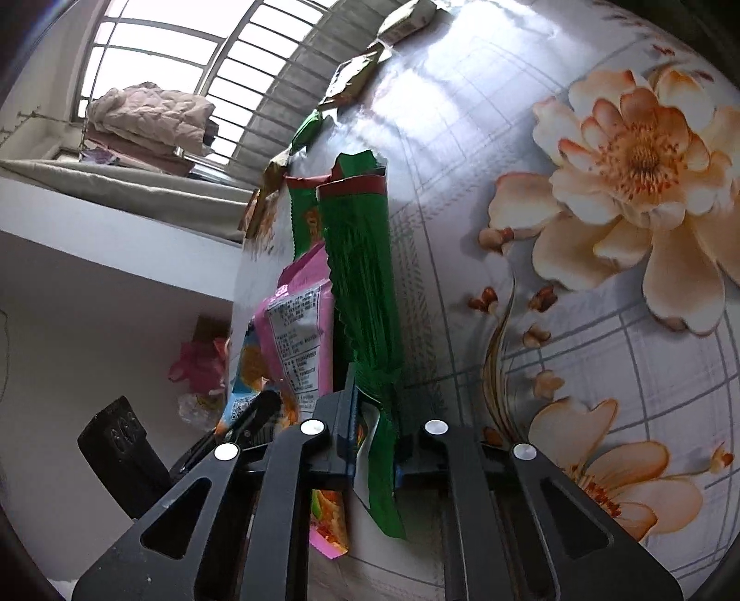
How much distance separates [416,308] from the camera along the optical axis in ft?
0.42

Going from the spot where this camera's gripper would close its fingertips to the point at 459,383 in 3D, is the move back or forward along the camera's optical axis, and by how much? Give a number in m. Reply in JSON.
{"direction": "back", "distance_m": 0.027}

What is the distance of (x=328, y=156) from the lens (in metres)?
0.27

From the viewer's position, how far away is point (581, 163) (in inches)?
2.95

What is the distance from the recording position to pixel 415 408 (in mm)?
116

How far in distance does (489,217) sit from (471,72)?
0.11 metres

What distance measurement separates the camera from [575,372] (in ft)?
0.23

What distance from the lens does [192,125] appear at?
1178mm

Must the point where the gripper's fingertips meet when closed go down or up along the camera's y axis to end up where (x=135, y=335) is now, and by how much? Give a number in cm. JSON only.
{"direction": "down", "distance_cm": 9.5}

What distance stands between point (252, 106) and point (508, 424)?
2329mm

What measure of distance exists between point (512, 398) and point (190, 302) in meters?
1.22

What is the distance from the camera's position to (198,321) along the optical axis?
105.9 centimetres

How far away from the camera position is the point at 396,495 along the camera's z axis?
4.30 inches

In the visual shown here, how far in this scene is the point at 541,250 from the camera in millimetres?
86

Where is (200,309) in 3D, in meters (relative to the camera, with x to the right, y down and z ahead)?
(-0.728, 0.017, 1.035)

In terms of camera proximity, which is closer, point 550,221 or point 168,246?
point 550,221

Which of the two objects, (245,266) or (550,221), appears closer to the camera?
(550,221)

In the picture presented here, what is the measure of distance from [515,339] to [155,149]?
75.01 inches

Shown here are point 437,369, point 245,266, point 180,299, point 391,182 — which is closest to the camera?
point 437,369

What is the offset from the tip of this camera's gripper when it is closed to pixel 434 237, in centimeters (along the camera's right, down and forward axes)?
(2.7, -6.8, 0.0)

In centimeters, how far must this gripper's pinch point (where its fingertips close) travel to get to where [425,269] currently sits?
5.7

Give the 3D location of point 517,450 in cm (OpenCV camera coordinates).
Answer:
(3.9, 4.0, 6.4)

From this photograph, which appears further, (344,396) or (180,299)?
(180,299)

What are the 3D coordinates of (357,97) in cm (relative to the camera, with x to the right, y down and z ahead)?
(-2.0, -23.5, 26.2)

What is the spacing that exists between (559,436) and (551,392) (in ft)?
0.05

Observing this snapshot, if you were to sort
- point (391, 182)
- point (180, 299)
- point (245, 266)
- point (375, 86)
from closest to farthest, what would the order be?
point (391, 182), point (375, 86), point (245, 266), point (180, 299)

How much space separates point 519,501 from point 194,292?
3.992ft
